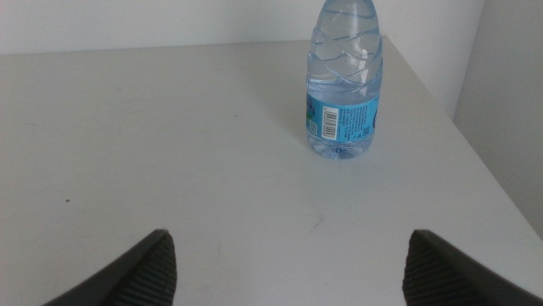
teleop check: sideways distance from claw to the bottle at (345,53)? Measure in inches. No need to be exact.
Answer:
right: 2 in
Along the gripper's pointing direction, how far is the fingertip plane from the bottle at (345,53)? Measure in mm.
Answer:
about 217 mm
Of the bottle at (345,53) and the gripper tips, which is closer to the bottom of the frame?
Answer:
the gripper tips
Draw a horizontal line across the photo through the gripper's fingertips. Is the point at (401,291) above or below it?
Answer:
below
